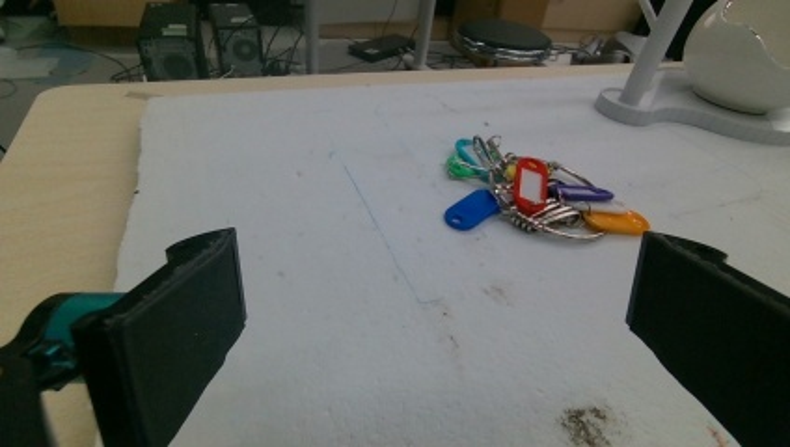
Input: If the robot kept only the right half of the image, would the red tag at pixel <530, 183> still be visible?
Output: Yes.
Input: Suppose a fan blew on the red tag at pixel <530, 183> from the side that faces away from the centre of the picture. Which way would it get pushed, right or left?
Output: Left.
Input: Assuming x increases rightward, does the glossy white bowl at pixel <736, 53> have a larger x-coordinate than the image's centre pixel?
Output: Yes.
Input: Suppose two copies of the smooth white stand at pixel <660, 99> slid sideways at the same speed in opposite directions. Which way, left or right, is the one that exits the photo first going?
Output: Right.
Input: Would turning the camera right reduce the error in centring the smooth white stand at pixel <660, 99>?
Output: Yes.
